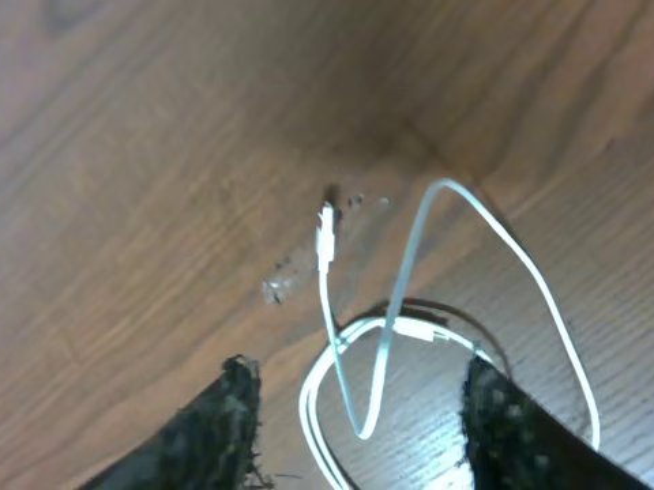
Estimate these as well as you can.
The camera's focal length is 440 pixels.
<question>Is the spot at pixel <206, 157> less than 5.2 inches from the camera?</question>
<answer>nope</answer>
<question>I'd like the distance from the camera to the spot at pixel <418, 120>.</question>
<answer>8.1 inches</answer>
<question>The spot at pixel <194, 354> and the spot at pixel <499, 256>: which of them is farther from the lens?</question>
<answer>the spot at pixel <194, 354></answer>
